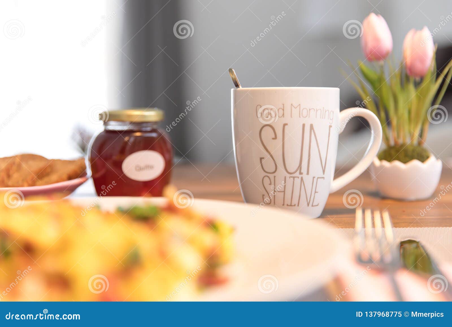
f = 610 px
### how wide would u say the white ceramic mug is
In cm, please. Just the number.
12.1

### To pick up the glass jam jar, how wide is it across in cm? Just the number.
8.4

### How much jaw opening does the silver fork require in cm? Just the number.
3.0

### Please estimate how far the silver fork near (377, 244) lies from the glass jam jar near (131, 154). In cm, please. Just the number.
24.8

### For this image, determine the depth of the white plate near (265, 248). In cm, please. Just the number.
39.8

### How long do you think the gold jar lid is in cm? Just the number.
6.3

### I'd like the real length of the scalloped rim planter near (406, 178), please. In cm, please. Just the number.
6.7

